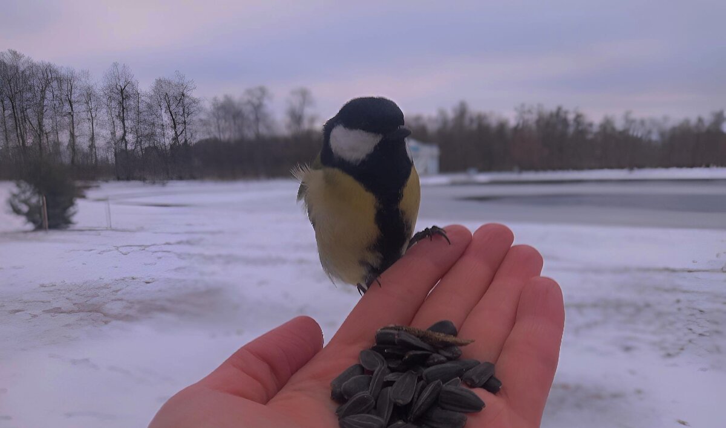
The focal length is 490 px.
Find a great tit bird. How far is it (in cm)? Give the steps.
Position in the image: (363, 191)
Endpoints: (359, 290), (366, 97)
Apparent size = √((366 - 359)² + (290 - 97)²) = 193 px
Actual size ≈ 6.9 cm
Distance = focal length · actual size / apparent size = 490 · 6.9 / 193 = 17.5 cm
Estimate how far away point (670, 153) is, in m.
0.227
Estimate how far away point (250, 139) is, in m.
0.193
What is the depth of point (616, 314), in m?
0.231
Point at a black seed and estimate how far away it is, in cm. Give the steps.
Position in the image: (460, 399)
Endpoints: (438, 395), (483, 405)
Apparent size = √((483 - 438)² + (405 - 395)²) = 46 px
Actual size ≈ 1.4 cm
Distance = focal length · actual size / apparent size = 490 · 1.4 / 46 = 14.9 cm
